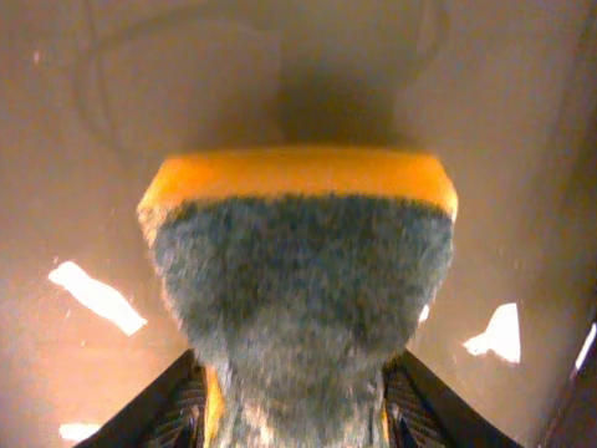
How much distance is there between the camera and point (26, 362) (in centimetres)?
12.3

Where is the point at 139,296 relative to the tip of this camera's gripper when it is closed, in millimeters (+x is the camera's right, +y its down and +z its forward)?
(-41, -14, 13)

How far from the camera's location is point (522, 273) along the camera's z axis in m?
0.095

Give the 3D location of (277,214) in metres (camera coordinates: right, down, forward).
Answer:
(-0.003, -0.001, 0.065)

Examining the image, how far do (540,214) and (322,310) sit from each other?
0.054 meters

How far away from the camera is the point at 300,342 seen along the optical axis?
73mm

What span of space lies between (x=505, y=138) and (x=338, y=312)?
1.94 inches

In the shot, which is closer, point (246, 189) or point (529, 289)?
point (246, 189)

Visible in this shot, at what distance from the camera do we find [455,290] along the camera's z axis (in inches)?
3.88

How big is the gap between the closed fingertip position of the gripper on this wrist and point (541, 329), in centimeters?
6.3

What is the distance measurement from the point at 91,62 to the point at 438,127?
0.072 meters

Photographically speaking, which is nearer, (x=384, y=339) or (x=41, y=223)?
(x=384, y=339)

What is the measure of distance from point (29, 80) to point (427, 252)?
0.088m

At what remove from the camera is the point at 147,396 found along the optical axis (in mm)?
70

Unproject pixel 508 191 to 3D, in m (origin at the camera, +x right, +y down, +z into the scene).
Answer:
(0.045, -0.007, 0.086)

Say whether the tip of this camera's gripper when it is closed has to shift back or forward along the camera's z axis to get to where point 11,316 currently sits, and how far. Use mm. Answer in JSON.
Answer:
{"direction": "forward", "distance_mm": 20}

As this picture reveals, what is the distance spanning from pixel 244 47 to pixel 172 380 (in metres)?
0.065

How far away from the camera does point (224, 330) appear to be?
7.4 centimetres

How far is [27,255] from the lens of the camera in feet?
0.345

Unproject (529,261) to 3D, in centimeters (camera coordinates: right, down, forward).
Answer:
(5.4, 0.9, 9.3)

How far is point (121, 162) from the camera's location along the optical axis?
0.092 metres

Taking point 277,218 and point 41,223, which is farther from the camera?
point 41,223

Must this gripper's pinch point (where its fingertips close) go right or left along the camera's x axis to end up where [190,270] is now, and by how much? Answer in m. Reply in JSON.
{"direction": "left", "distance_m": 0.017}

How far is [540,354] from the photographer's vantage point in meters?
0.104

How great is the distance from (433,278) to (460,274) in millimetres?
30
